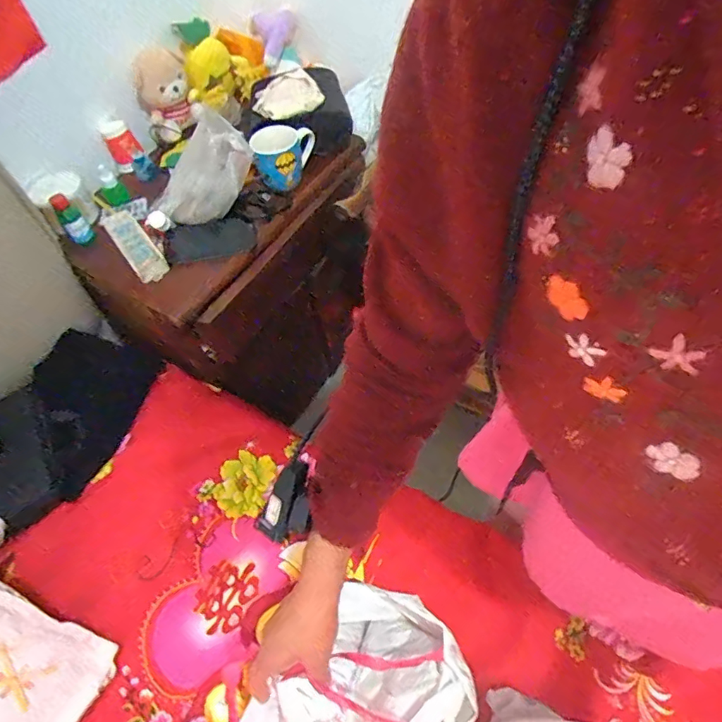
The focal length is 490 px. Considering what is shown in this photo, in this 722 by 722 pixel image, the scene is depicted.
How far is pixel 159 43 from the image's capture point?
1052mm

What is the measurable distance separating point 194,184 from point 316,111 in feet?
1.02

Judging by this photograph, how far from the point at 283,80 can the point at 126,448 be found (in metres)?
0.78

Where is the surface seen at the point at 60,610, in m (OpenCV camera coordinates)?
(-0.402, 0.334, 0.652)

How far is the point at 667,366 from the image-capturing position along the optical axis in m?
0.18

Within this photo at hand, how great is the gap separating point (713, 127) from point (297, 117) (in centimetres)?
94.1

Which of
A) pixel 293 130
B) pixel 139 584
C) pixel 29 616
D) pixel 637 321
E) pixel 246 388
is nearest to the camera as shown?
pixel 637 321

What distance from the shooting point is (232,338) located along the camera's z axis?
95.1cm

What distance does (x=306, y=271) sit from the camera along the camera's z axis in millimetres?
1019

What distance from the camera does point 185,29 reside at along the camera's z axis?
1.08 m

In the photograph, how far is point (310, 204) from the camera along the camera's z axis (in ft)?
3.20

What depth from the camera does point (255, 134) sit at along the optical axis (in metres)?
0.92

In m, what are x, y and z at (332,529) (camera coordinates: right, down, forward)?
(-0.024, 0.142, 0.410)

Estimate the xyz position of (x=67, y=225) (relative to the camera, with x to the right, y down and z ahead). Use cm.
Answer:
(-51.3, -23.7, 84.9)

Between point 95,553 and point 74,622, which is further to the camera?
point 95,553

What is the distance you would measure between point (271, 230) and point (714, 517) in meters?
0.84

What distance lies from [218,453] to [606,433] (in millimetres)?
729

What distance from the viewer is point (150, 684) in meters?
0.61

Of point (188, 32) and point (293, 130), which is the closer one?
point (293, 130)

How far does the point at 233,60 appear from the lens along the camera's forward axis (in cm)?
112.2

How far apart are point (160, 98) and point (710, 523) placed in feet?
3.77

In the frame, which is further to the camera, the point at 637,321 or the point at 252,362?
the point at 252,362

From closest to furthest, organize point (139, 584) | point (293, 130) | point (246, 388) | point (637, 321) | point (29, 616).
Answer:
1. point (637, 321)
2. point (29, 616)
3. point (139, 584)
4. point (293, 130)
5. point (246, 388)
